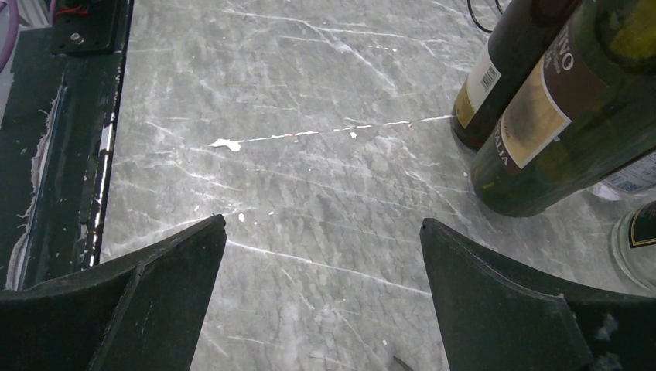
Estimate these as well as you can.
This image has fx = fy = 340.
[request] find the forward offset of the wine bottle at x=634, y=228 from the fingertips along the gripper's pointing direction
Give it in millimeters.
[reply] Still 73 mm.
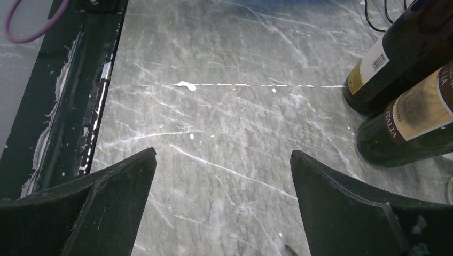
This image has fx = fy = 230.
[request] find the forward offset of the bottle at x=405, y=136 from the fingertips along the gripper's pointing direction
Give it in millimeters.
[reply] Still 65 mm.
